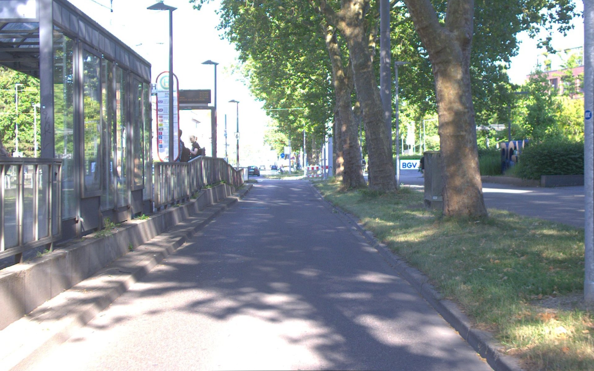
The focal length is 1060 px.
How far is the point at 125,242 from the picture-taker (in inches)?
557

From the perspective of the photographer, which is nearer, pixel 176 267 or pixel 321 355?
pixel 321 355

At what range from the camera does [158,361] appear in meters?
7.82

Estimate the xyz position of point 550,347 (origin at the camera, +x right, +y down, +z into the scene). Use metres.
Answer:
(1.79, 1.15, 7.44)

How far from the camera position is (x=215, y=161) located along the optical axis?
3202 cm

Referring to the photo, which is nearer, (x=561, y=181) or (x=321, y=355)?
(x=321, y=355)

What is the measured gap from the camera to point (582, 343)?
24.6 ft

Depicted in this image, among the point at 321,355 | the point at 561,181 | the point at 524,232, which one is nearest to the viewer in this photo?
the point at 321,355

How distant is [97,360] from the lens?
7.88 meters

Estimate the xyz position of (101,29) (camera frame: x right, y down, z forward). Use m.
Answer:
(-2.49, -1.94, 13.62)

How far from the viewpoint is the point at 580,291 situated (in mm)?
9578

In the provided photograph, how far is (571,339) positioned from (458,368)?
85 centimetres

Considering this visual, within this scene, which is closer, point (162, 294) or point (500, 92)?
point (162, 294)

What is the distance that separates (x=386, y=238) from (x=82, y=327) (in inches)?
381

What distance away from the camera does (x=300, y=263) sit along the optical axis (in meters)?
15.0

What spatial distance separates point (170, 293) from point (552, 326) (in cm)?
487

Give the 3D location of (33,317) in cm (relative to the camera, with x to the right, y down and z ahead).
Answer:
(-221, 114, 897)

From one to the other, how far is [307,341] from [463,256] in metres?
5.27

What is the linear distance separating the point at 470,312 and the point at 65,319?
362 centimetres

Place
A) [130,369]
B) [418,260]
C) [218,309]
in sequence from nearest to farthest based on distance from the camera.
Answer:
[130,369]
[218,309]
[418,260]

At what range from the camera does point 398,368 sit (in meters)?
7.75

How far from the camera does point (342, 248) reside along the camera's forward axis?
57.6ft

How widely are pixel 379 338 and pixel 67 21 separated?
522 cm
